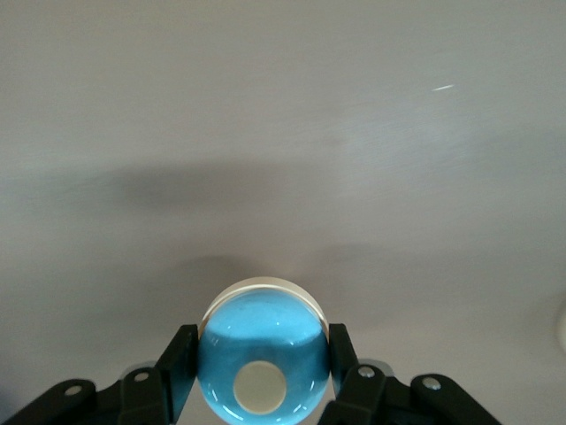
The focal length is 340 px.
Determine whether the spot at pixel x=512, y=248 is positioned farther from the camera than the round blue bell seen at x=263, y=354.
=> yes
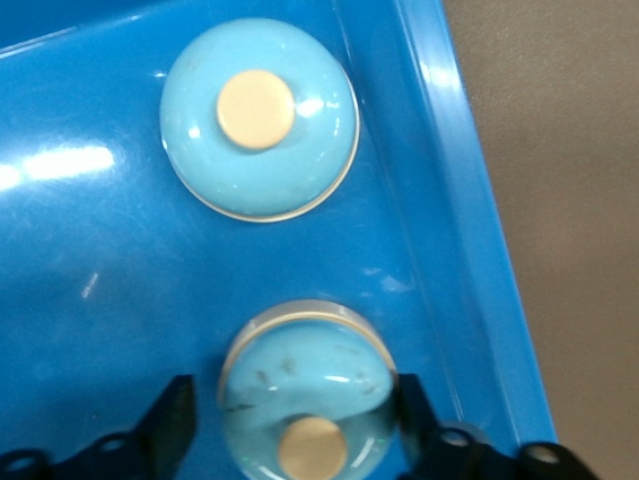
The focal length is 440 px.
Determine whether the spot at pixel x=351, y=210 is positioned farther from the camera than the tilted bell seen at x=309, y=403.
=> yes
